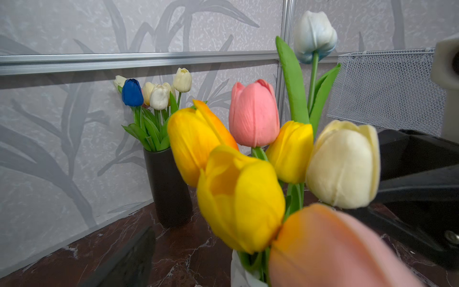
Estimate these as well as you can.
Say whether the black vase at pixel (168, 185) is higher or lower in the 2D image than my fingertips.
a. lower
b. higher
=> b
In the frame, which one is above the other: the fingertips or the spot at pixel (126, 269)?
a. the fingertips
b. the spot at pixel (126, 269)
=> a
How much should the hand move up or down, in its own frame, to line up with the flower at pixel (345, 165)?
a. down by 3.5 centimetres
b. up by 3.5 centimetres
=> b
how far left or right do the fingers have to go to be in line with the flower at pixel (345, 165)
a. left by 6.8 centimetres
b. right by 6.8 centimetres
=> b
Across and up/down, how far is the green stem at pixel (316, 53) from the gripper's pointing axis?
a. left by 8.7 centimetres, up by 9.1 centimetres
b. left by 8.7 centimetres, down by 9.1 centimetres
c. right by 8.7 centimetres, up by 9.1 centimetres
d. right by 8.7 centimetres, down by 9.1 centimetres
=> c
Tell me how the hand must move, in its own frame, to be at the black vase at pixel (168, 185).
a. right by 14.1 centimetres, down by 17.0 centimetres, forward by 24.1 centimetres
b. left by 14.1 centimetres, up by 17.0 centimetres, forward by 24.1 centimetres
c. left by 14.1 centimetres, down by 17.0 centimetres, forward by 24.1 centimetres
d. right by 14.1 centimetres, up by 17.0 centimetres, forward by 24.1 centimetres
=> c
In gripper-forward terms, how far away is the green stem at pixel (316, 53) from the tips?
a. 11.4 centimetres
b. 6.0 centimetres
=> a
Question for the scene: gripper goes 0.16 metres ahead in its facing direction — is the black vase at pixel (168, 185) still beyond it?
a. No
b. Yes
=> b
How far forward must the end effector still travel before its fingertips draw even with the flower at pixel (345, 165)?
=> 1.5 centimetres
